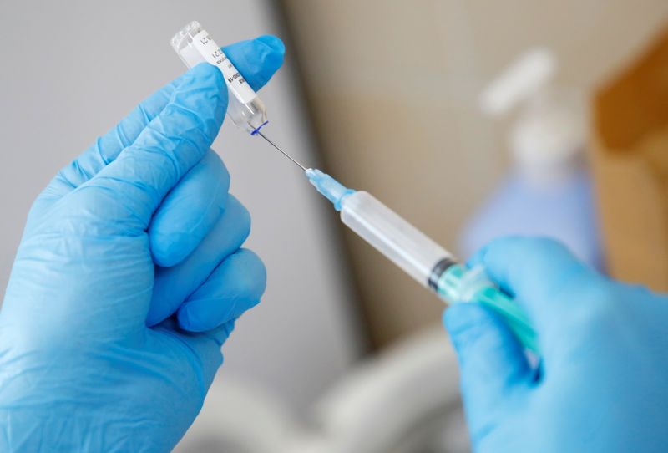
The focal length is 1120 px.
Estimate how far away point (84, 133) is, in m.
0.544
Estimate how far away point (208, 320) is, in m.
0.422
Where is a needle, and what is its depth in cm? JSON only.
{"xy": [281, 150], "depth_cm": 43.1}
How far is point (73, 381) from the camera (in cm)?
38.9
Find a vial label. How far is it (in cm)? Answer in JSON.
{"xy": [224, 67], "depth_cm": 42.3}
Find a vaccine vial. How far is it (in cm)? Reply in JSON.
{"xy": [235, 82], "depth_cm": 42.4}
